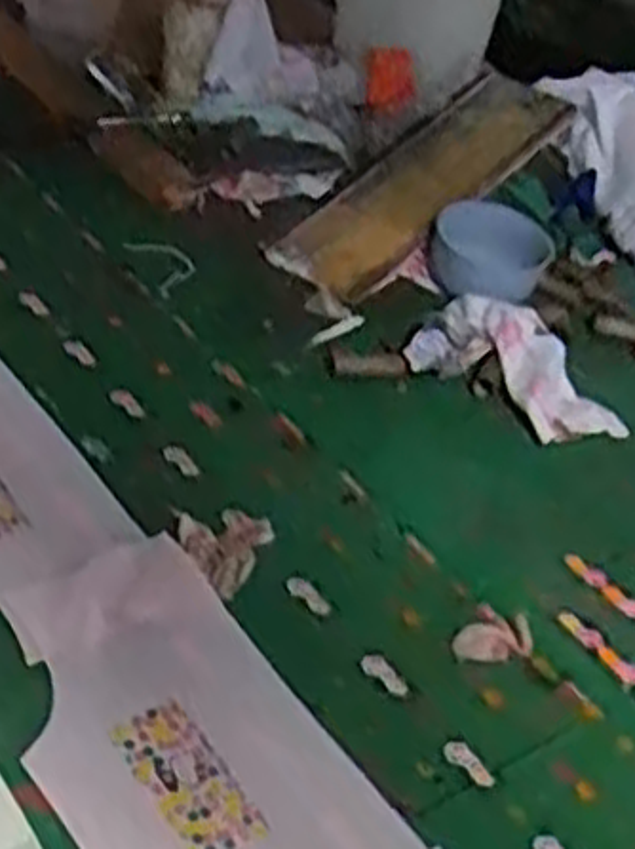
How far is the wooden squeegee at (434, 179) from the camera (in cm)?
120.8
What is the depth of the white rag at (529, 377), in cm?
103.6
